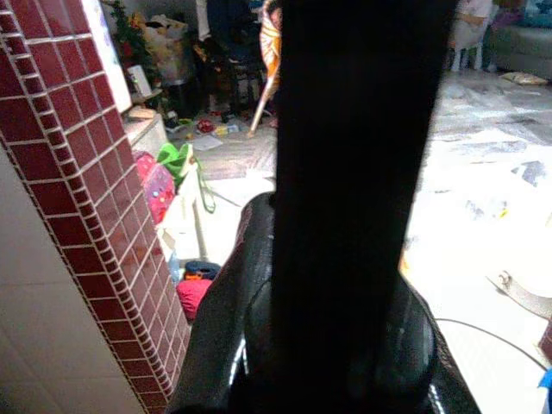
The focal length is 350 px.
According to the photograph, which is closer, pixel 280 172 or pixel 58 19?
pixel 280 172

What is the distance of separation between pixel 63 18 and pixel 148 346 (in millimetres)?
512

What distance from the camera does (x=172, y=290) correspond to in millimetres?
749

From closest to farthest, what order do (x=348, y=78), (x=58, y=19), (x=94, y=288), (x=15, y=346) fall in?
(x=348, y=78) < (x=58, y=19) < (x=94, y=288) < (x=15, y=346)

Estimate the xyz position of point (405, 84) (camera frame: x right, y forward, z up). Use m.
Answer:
(0.019, 0.051, 0.018)

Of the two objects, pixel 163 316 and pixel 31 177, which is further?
pixel 163 316

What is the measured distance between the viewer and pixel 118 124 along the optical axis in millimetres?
565

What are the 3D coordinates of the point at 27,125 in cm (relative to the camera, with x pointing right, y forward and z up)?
(-28.4, 39.9, 9.2)

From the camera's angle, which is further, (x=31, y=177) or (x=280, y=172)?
(x=31, y=177)

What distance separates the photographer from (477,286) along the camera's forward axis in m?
1.101

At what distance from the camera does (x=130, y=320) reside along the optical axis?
1.869ft

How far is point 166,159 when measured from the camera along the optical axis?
114.4cm

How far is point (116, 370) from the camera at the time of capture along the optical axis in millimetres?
656

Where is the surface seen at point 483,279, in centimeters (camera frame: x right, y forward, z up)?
(66.8, 112.6, -23.5)

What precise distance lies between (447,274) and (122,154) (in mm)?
1055

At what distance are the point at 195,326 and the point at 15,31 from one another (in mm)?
432

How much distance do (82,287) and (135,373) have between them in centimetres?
22.2

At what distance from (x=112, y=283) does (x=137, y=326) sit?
0.337 ft

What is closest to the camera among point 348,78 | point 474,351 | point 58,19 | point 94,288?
point 348,78

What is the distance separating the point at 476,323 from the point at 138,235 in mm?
938

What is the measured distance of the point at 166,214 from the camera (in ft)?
2.907

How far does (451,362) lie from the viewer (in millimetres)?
66

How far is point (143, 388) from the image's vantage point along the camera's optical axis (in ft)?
2.212
